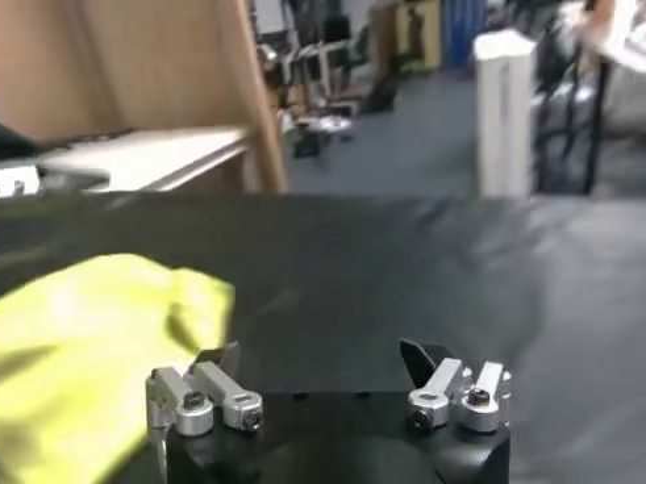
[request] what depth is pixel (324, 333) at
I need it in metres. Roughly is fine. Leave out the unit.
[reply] 0.36
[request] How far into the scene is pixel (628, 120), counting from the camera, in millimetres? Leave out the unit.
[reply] 2962
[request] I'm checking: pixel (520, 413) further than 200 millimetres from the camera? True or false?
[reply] True
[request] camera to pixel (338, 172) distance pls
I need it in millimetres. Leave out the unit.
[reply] 3295
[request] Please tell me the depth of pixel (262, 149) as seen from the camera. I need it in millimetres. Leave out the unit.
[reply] 1334
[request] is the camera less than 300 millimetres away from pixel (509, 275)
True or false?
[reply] False
